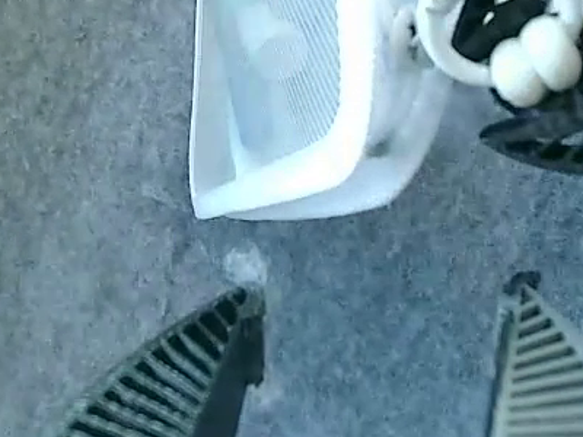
[request] Is the point at (443,433) more in the foreground than the point at (181,359)?
[reply] no
[request] Is the point at (478,112) less than 4 inches away from where the picture was taken?
[reply] no
[request] From the camera, how far is the point at (130,264), in inches? Reply in plain English.
[reply] The camera is 13.1 inches from the point at (130,264).
[request] Depth to the point at (249,280), please. Report lengths in inches. Reply in plain English.
[reply] It's roughly 12.2 inches from the lens.
[request] Can you see whether the point at (182,423) or the point at (111,124) is farther from the camera? Reply in plain English.
[reply] That's the point at (111,124).
